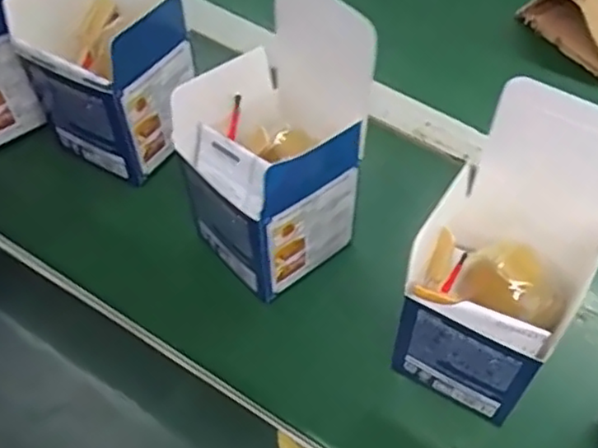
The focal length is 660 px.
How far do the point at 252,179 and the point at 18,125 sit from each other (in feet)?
0.728

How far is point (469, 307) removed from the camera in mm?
340

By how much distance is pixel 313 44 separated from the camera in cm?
39.0

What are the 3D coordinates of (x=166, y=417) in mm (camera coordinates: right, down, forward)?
(-82, 124, 425)

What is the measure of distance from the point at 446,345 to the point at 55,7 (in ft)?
1.197

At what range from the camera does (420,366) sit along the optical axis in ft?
1.304

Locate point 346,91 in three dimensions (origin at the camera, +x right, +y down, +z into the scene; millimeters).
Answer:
(29, -76, 381)

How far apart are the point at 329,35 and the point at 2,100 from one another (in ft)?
0.891

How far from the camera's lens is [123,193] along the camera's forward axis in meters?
0.523

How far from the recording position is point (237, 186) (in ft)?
1.377

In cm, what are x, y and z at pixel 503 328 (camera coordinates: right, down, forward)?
(10.9, 5.5, 33.6)

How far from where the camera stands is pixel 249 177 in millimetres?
412

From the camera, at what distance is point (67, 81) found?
18.45 inches

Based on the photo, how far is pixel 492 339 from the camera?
0.339 m

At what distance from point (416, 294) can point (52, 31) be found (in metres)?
0.341

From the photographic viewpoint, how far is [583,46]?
578 mm
